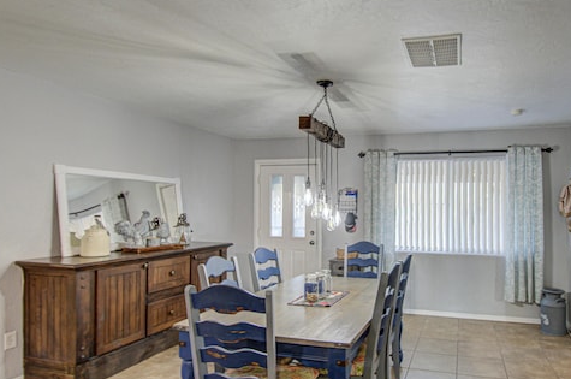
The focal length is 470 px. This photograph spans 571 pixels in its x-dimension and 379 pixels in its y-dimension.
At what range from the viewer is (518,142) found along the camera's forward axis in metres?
5.74

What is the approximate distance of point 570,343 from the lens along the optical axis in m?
4.83

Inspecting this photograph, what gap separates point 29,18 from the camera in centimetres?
256

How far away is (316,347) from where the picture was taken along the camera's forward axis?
2.36 metres

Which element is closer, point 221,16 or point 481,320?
point 221,16

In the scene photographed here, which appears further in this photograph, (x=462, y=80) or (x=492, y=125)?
(x=492, y=125)

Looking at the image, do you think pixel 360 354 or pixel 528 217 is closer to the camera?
pixel 360 354

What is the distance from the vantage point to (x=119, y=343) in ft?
13.0

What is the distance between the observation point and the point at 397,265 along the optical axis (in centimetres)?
299

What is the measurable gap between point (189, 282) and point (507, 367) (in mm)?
3158

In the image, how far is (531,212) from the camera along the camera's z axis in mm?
5556

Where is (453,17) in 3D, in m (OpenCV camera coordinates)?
(0.89, -0.91, 2.44)

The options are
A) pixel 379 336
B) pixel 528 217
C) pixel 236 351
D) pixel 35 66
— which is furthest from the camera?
pixel 528 217

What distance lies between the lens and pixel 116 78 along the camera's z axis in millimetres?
3729

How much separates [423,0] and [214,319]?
2.06 meters

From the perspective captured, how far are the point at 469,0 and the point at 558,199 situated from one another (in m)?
4.23

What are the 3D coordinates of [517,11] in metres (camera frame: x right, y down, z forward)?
(1.18, -0.91, 2.35)

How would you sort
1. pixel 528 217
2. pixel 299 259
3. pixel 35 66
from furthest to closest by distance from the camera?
pixel 299 259, pixel 528 217, pixel 35 66

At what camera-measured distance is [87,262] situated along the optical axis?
3623 millimetres

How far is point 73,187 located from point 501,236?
491cm

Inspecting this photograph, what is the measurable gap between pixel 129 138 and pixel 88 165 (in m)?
0.63

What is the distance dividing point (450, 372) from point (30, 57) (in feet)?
13.4

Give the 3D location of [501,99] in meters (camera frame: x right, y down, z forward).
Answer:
(1.97, -0.82, 4.21)
